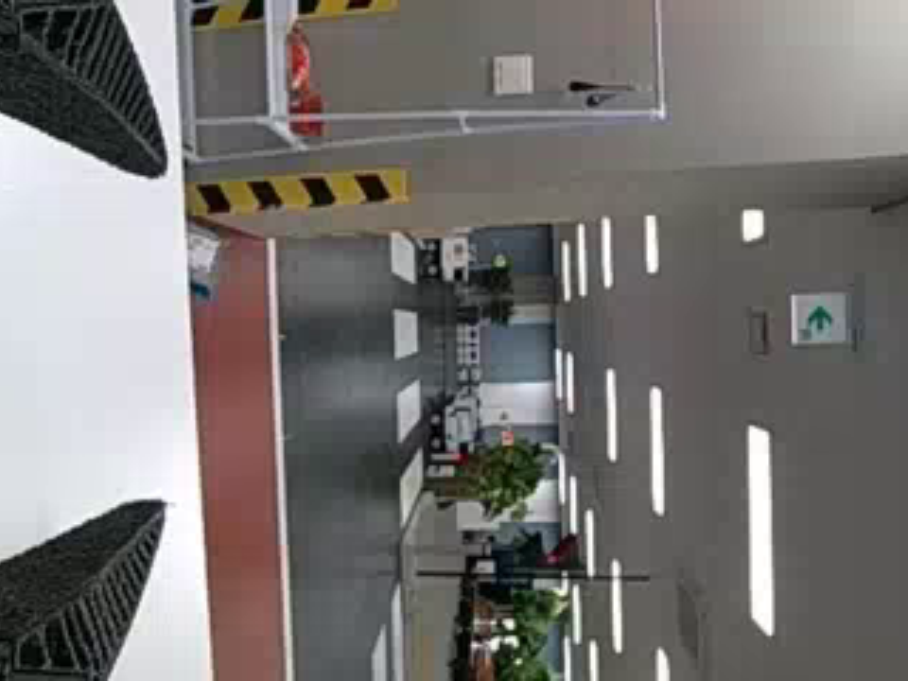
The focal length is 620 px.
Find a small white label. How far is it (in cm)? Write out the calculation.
Location: (818, 307)
Opposite edges: (793, 319), (846, 319)
Span in pixels = 846 − 793 = 53 px
Real span ≈ 22.9 cm
Distance from the camera = focal length × real span / span in pixels = 620 × 22.9 / 53 = 267.9 cm
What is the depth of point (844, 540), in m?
2.93
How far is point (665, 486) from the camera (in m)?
6.01
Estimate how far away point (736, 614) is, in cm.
426.3
